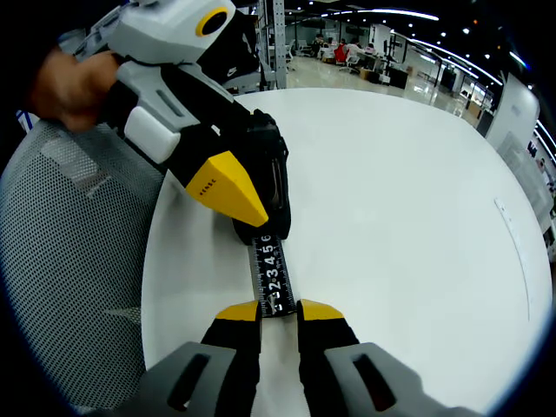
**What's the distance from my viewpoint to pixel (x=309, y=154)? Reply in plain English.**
The distance from the camera to pixel (x=309, y=154) is 22.3 centimetres.

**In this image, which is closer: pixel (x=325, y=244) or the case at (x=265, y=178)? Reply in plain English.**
Comparing pixel (x=325, y=244) and the case at (x=265, y=178), the smaller distance from the camera belongs to the case at (x=265, y=178).

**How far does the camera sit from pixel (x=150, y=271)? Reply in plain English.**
Relative to the camera, pixel (x=150, y=271) sits at a depth of 13.9 centimetres.

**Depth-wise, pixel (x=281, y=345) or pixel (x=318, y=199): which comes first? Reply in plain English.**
Of pixel (x=281, y=345) and pixel (x=318, y=199), the one in front from the camera's view is pixel (x=281, y=345).

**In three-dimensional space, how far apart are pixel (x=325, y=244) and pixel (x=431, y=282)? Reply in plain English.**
The 3D distance between pixel (x=325, y=244) and pixel (x=431, y=282) comes to 11.4 centimetres.

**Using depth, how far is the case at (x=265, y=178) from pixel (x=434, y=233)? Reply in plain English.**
From the case at (x=265, y=178) to pixel (x=434, y=233) it is 18.7 centimetres.

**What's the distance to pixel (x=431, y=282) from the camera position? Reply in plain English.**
The range from the camera to pixel (x=431, y=282) is 12.0 centimetres.

